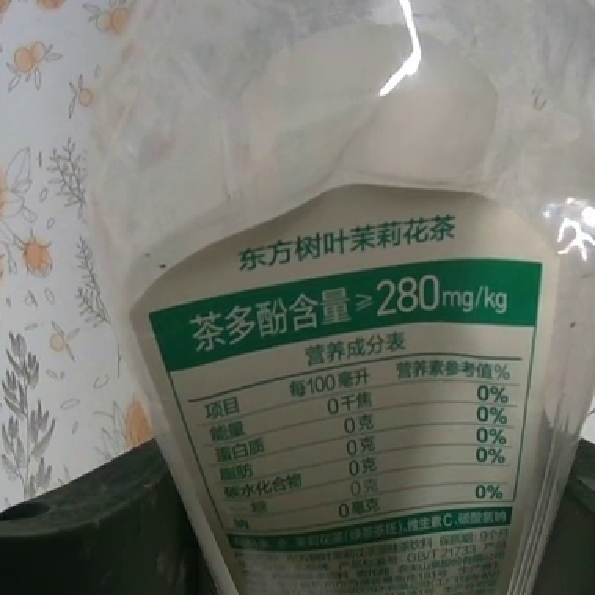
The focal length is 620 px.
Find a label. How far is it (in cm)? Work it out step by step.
Location: (352, 396)
Edges: (179, 441), (539, 441)
Size in the image = 539 - 179 = 360 px
Physical size ≈ 4.5 cm
Depth = focal length * physical size / size in the image = 620 * 4.5 / 360 = 7.8 cm
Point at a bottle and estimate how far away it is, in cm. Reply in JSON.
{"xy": [377, 239], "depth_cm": 6.2}
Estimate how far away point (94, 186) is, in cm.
32.2
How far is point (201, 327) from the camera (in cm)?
6.6
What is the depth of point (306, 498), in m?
0.079
